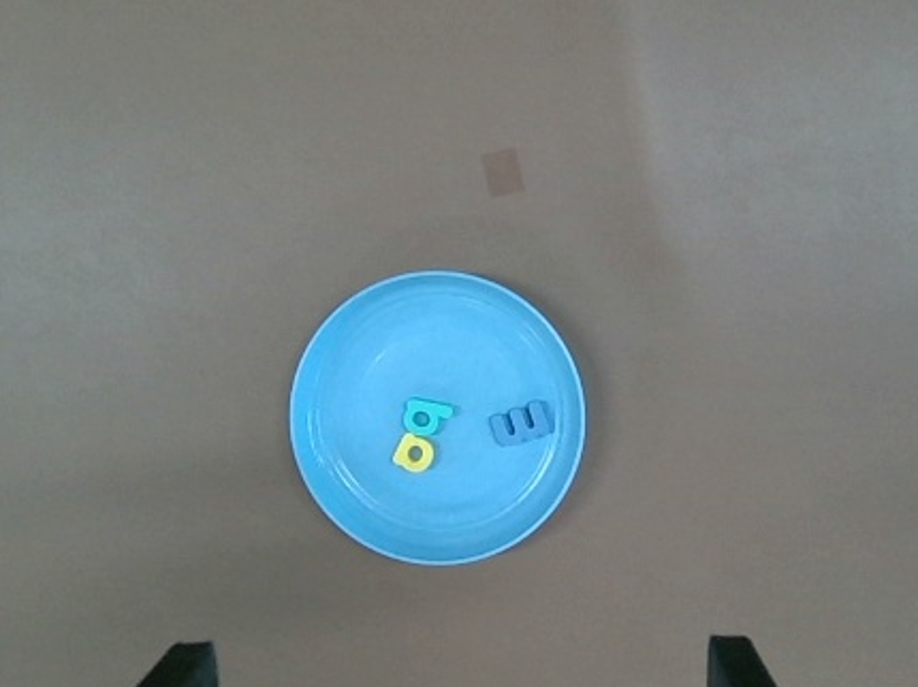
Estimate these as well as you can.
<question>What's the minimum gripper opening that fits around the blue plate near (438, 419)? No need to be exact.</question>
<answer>20 centimetres</answer>
